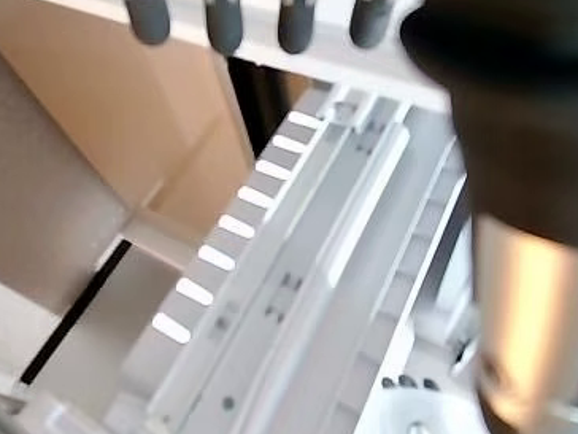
1. How far into the scene is the point at (x=420, y=53), counting from the camera (cm)?
approximately 6.3 cm
2. How far into the scene is the point at (x=315, y=259), counting from the camera (cm)?
approximately 31.8 cm
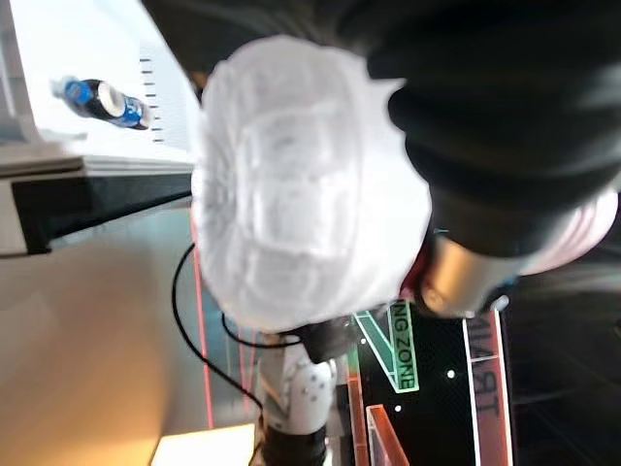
3. How far into the scene is the point at (x=393, y=241), counting from the camera (cm)?
approximately 8.7 cm
4. How far into the scene is the point at (x=438, y=307), counting from the camera (cm)?
approximately 10.8 cm
